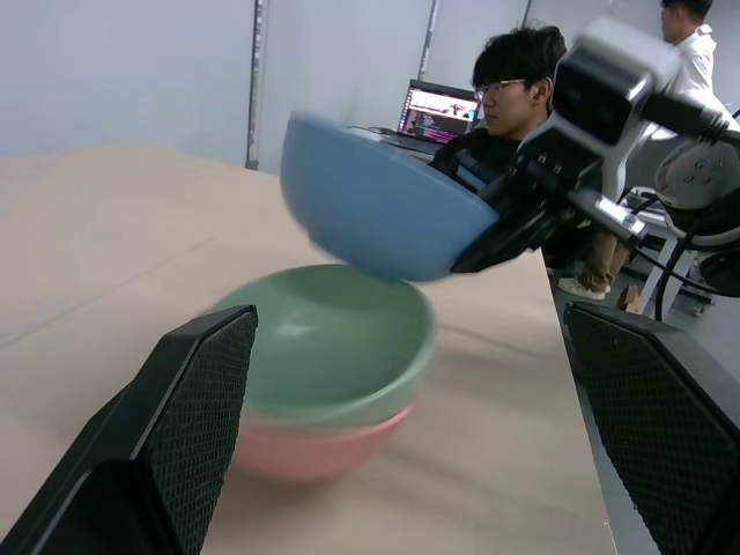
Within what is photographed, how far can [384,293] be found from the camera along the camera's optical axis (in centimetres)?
28.0

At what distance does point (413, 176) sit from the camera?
8.52 inches

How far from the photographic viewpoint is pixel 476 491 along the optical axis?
0.856 ft

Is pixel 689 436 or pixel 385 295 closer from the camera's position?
pixel 689 436

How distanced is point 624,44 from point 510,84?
891 millimetres

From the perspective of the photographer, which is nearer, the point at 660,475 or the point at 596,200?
the point at 660,475

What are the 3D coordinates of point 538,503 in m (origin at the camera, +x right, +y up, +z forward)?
(0.098, -0.131, 0.261)

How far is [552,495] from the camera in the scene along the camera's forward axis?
0.877ft

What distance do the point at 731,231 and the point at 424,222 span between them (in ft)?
0.784

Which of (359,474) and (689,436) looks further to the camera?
(359,474)

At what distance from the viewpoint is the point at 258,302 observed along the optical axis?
0.275 m

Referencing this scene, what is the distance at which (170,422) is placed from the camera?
6.2 cm

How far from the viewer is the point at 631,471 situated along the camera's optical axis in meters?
0.076

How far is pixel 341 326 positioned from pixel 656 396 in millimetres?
224

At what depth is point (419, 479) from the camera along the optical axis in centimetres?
26.2

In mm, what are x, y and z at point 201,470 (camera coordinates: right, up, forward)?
(-27, -30, 71)

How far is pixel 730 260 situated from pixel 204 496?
0.394m

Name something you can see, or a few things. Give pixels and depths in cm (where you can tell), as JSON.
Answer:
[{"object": "open laptop", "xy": [438, 112]}, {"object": "seated person", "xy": [509, 97], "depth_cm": 102.8}]
